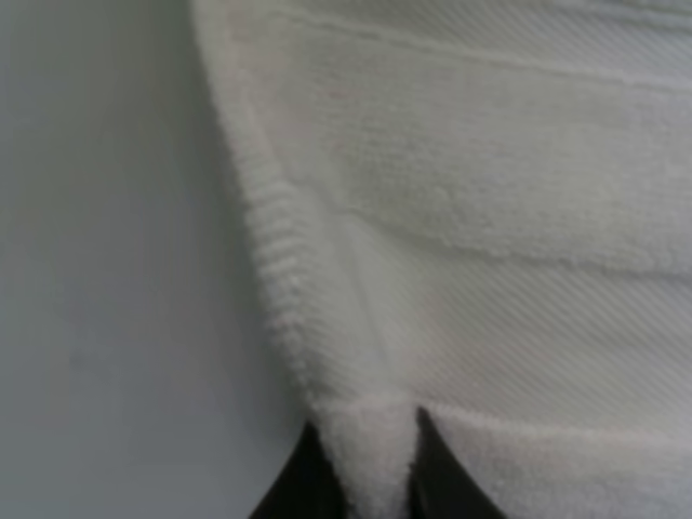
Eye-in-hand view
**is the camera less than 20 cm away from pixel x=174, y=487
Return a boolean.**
true

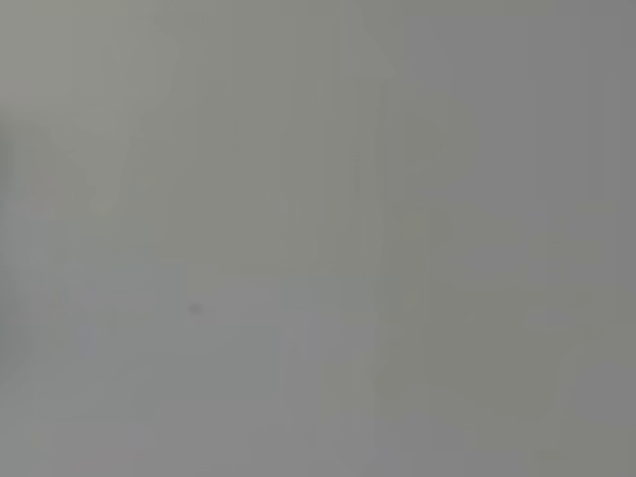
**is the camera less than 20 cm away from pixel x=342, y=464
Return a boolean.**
false

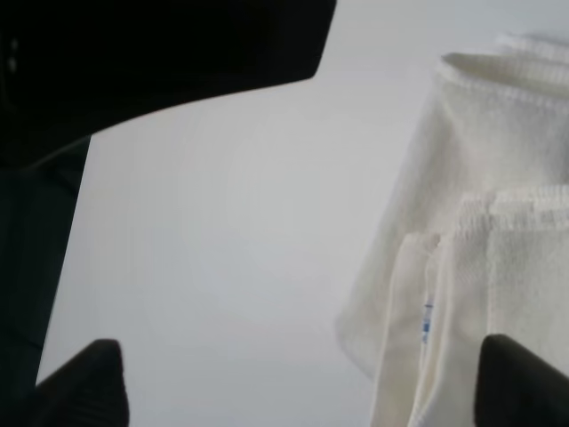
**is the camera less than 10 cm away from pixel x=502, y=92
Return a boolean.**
false

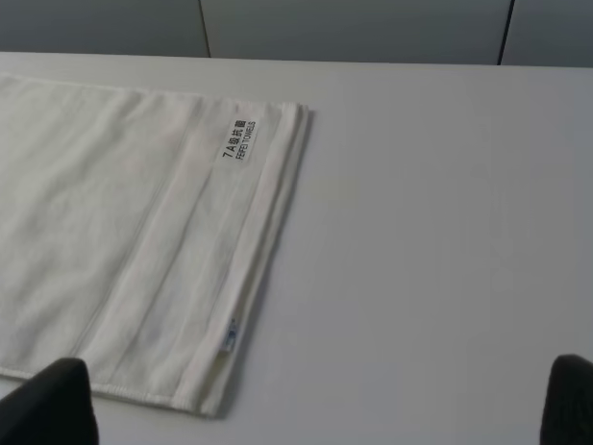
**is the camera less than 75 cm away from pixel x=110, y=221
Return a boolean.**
true

